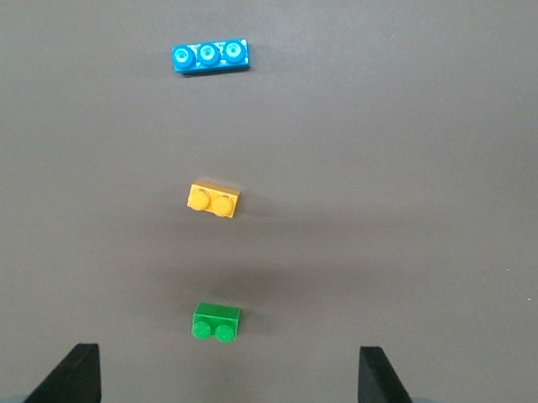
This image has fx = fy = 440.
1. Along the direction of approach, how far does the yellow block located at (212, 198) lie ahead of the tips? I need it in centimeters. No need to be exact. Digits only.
41
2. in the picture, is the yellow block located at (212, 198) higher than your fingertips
yes
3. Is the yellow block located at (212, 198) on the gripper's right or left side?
left
